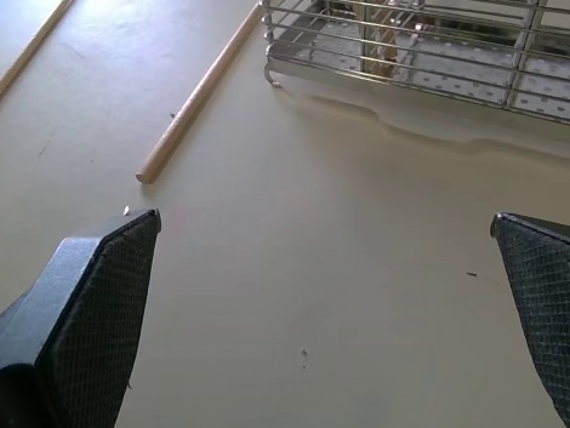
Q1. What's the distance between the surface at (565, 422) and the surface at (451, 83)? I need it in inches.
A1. Roughly 9.4 in.

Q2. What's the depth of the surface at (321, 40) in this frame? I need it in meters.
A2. Roughly 0.312 m from the viewpoint.

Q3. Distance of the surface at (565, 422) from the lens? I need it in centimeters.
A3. Depth: 8.1 cm.

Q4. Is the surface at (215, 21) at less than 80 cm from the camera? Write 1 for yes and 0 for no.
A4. 1

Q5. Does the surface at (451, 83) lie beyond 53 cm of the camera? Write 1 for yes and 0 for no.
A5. 0

